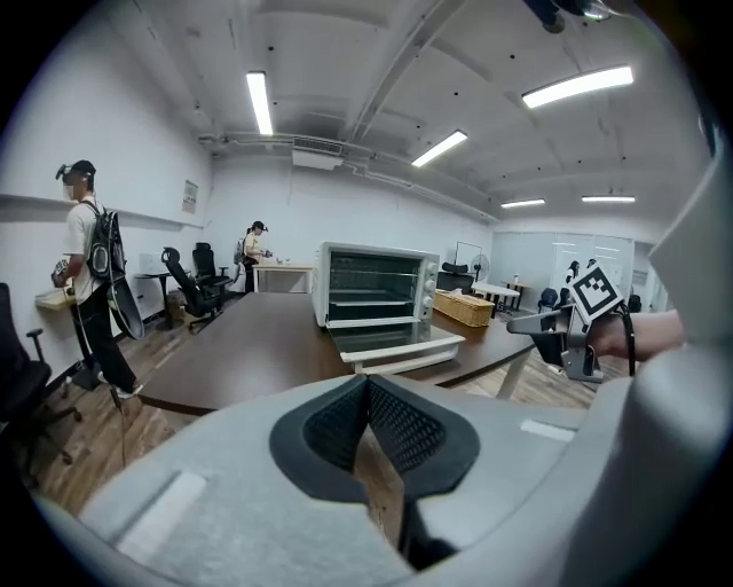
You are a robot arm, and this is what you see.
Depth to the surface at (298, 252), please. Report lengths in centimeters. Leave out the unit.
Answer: 356.8
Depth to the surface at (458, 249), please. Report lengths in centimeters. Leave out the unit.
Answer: 475.9
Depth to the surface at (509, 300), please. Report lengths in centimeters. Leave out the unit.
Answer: 436.0
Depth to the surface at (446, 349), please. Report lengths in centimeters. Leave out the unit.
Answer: 42.4
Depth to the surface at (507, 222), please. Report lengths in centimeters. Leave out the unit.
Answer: 467.4
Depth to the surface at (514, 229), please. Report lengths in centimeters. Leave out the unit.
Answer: 445.6
